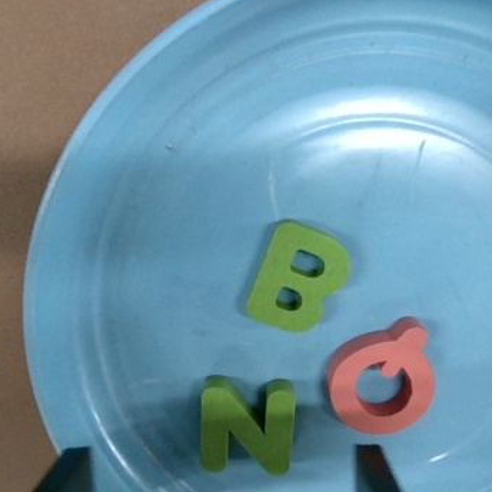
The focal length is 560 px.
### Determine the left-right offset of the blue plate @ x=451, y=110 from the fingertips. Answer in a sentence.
The lateral move that lines the hand up with the blue plate @ x=451, y=110 is 0.065 m to the right.

